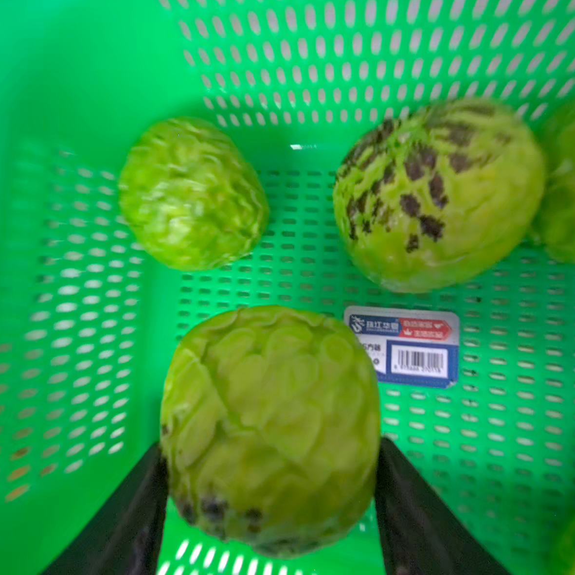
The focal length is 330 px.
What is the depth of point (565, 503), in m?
0.146
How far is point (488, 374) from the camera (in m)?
0.156
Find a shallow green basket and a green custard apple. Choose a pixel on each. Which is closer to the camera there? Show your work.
Shallow green basket: at (52, 318), depth: about 14.0 cm
Green custard apple: at (269, 407), depth: about 7.5 cm
Comparison: 7.5 < 14.0
Closer to the camera: green custard apple
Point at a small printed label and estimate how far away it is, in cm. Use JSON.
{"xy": [408, 340], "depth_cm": 16.4}
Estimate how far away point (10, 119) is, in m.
0.123
